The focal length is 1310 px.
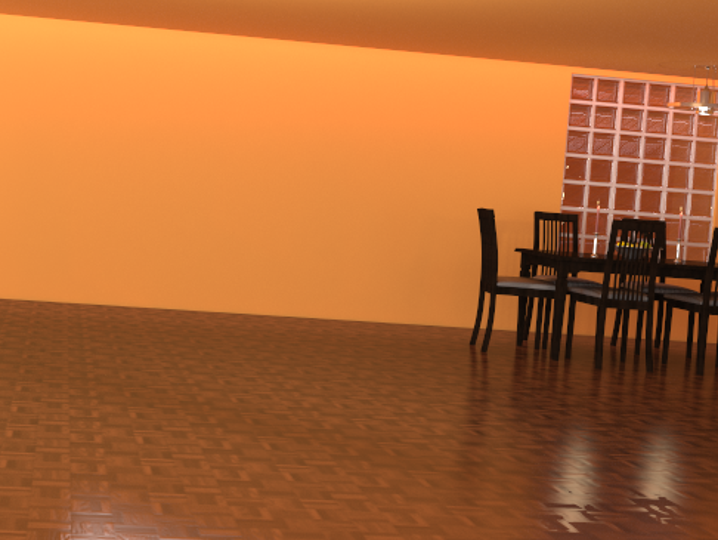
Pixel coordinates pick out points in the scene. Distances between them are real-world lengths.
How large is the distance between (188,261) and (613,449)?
13.1 feet

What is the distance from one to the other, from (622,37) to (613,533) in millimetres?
3586

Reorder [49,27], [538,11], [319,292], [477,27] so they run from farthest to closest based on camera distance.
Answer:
1. [319,292]
2. [49,27]
3. [477,27]
4. [538,11]

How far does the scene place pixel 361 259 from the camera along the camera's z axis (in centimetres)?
851

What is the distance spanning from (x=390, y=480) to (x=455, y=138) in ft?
15.8

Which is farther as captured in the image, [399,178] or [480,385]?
[399,178]

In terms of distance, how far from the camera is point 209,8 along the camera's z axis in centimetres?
655

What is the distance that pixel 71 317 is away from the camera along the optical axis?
738 centimetres

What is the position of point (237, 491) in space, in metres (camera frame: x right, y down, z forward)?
(-0.34, 0.62, 3.69)

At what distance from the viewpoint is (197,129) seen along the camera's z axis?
8201mm

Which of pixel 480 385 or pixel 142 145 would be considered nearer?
pixel 480 385

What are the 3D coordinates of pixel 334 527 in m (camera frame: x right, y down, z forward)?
(-0.07, 0.66, 3.42)

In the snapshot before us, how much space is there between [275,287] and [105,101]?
1602mm

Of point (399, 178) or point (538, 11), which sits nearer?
point (538, 11)

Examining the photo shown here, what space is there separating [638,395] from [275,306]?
2823 mm

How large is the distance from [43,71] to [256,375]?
309cm

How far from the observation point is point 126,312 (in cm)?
784

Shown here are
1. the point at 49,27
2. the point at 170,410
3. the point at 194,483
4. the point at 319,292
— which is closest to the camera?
the point at 194,483

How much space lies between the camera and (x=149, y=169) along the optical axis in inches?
321

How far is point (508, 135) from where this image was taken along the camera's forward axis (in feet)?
28.4

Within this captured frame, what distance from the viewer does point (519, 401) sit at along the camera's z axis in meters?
5.79

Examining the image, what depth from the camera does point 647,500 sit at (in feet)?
13.4

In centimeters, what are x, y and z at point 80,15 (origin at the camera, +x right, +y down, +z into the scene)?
(-158, -144, 727)
